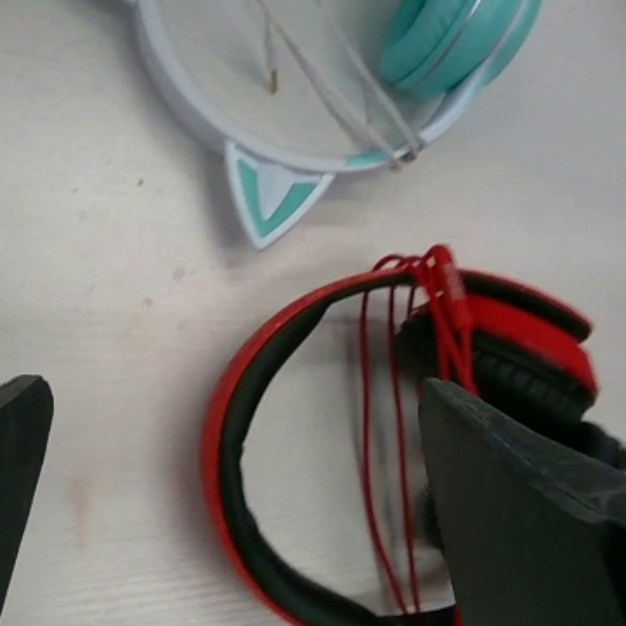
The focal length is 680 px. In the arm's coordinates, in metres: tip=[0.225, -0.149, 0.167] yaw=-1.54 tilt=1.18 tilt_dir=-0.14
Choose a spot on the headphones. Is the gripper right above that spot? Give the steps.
Headphones: pixel (533, 368)
Going straight down, the gripper lands at: (104, 443)
Offset right in the picture ≈ 0.149 m
Offset up in the picture ≈ 0.027 m
Picture right, in the arm's axes = (cos(yaw), sin(yaw)) = (cos(-1.54), sin(-1.54)) = (0.031, -1.000)
Picture up, in the arm's axes = (-sin(yaw), cos(yaw)) = (1.000, 0.031)
Move = offset right × picture right + offset up × picture up = 0.149 × (0.031, -1.000) + 0.027 × (1.000, 0.031) = (0.032, -0.148) m
New position = tip + move = (0.225, -0.149) + (0.032, -0.148) = (0.257, -0.297) m
Length of the move = √(0.032² + (-0.148)²) = 0.151 m
Lined up (within 0.02 m)? 0.151 ≥ 0.02, so no
